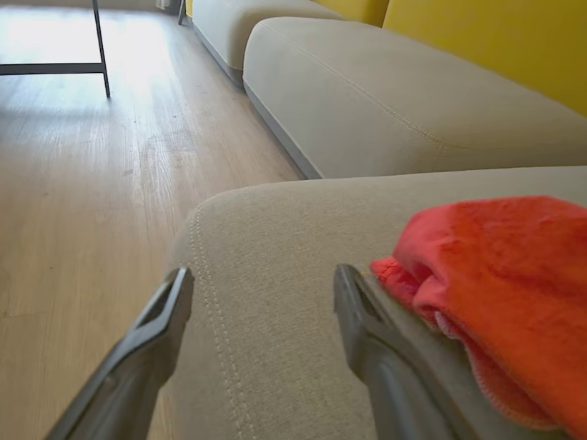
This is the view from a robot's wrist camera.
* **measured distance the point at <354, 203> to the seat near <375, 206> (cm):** 2
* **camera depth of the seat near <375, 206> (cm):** 35
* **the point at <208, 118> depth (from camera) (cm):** 133
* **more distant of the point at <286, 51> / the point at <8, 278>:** point at <286, 51>
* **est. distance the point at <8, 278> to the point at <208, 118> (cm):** 89
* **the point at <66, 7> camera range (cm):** 251
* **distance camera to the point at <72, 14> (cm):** 235
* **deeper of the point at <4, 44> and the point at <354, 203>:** point at <4, 44>
